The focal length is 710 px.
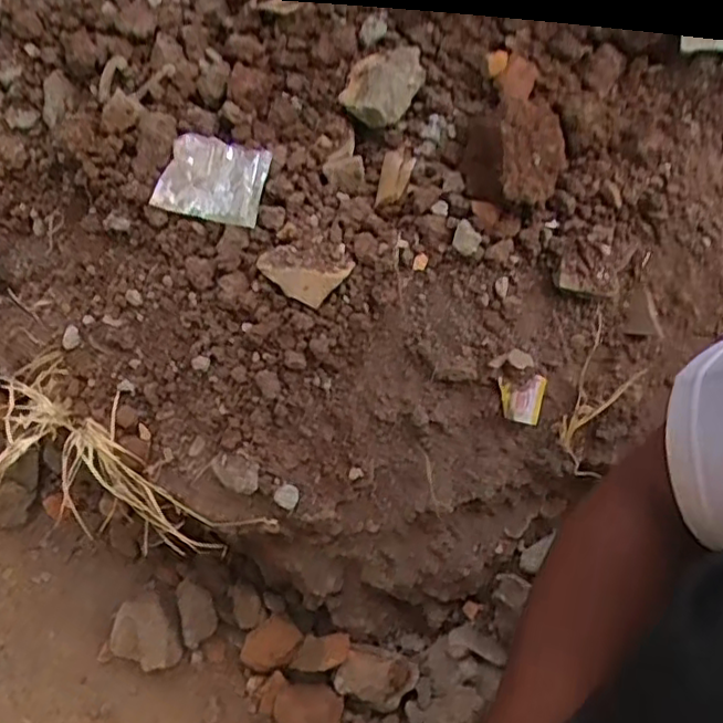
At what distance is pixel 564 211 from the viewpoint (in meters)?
0.472

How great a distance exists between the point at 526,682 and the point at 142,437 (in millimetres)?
322

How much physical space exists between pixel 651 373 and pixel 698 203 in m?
0.118

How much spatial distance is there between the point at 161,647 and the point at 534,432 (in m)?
0.384

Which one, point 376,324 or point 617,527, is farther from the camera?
point 376,324

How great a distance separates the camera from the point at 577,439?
518 millimetres

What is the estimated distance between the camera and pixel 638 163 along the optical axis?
0.476 m

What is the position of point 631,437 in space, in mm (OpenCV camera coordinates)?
(197, 55, 517)

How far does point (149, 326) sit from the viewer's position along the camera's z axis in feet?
1.723

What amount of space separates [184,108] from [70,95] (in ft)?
0.351

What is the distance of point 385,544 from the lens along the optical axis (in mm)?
560

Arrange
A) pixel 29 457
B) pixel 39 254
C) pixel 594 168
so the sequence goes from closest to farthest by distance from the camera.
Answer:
pixel 594 168 < pixel 39 254 < pixel 29 457

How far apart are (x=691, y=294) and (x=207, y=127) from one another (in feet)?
1.204

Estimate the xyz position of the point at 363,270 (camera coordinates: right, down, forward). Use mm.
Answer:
(1, -63, 487)

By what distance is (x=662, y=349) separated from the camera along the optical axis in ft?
1.610

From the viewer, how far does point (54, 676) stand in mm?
662

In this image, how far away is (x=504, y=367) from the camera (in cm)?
49.3

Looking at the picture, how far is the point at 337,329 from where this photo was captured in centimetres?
48.8

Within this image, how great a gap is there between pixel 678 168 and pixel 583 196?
0.071 meters

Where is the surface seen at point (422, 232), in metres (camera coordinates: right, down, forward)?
(0.042, -0.087, 0.480)

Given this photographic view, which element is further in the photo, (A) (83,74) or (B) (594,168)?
(A) (83,74)

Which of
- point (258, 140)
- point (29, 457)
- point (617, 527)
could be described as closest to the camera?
point (617, 527)

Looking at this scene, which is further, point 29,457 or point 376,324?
point 29,457
